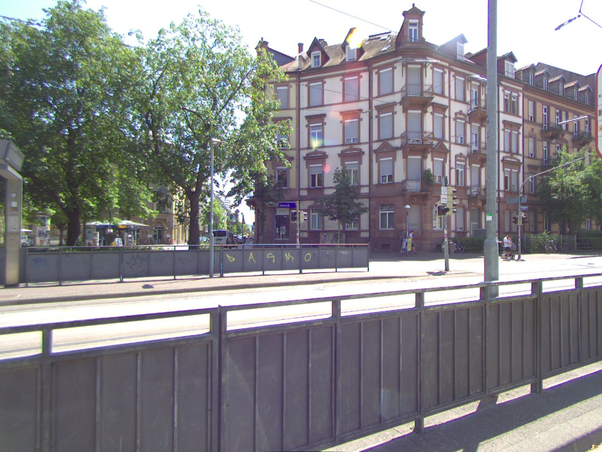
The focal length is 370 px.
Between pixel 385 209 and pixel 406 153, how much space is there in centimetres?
471

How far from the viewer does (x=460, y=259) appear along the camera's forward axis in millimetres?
21226

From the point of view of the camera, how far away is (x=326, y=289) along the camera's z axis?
31.2 feet

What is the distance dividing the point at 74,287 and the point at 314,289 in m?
5.79

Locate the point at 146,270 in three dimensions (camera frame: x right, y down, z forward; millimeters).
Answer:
(-4433, 1220, 10731)

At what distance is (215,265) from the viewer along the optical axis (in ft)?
38.6

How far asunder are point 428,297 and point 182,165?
642 inches

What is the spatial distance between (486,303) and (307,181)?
89.0 ft

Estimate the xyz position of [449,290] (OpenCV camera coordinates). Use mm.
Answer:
(3809, 1601, 9420)

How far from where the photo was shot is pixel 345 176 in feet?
94.4

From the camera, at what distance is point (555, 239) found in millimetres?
31545

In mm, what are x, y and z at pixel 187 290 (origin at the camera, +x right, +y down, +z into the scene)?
(-2814, 1537, 9261)

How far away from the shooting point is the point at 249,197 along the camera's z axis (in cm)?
3565

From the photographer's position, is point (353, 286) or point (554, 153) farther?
point (554, 153)

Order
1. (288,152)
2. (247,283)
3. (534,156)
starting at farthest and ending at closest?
1. (534,156)
2. (288,152)
3. (247,283)

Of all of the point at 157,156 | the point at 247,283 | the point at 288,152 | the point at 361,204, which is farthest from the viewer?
the point at 288,152

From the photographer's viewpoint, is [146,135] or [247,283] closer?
[247,283]

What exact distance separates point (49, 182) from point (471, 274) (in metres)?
18.1

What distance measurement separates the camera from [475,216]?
3377cm

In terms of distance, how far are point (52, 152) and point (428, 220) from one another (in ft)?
84.4

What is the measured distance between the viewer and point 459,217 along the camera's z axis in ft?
107

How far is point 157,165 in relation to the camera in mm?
19971

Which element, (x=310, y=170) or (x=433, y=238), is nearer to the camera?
(x=433, y=238)
